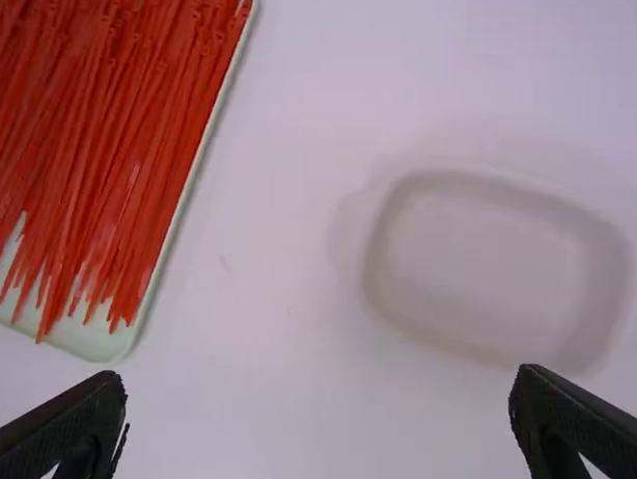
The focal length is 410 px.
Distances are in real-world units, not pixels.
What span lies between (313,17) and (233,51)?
80 mm

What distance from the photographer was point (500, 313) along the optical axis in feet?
1.058

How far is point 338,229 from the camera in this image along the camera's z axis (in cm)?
30.5

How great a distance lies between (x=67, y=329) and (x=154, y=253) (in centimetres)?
10.7

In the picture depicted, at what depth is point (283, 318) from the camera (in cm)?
34.4

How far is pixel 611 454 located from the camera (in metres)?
0.064

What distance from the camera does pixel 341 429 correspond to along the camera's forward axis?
32.8cm

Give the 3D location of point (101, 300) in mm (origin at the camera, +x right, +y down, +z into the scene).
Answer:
(-194, 55, 359)

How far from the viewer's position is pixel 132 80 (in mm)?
374

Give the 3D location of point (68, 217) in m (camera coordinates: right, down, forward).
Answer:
(-0.227, -0.020, 0.366)

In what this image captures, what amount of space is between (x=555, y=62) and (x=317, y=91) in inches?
7.98

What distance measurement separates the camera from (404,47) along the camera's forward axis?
1.176 feet

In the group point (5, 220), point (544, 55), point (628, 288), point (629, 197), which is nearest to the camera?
point (628, 288)

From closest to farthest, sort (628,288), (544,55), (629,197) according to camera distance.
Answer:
(628,288) < (629,197) < (544,55)

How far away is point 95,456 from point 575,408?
94 mm

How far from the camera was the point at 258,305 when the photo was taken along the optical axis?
13.66 inches

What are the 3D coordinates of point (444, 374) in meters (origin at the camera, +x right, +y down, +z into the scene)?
(0.101, 0.108, 0.324)

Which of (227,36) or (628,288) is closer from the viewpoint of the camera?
(628,288)

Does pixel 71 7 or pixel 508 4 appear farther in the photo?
pixel 71 7

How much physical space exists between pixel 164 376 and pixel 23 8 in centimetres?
37.8

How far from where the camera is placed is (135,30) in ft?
1.242

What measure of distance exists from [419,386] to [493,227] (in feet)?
0.464

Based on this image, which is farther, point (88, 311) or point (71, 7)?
point (71, 7)
